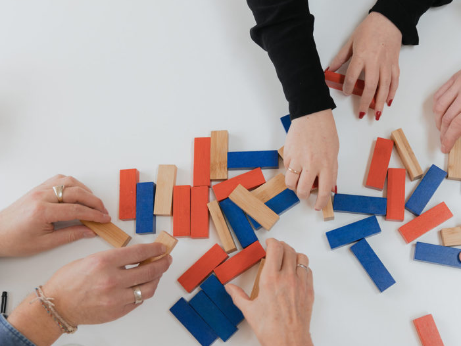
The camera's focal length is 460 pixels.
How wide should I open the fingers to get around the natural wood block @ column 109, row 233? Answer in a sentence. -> The estimated width of the natural wood block @ column 109, row 233 is 0.9 inches.
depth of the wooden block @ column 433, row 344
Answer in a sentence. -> From where the picture was taken, the wooden block @ column 433, row 344 is about 21.1 inches away.
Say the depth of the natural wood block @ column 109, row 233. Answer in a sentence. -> The depth of the natural wood block @ column 109, row 233 is 22.4 inches.
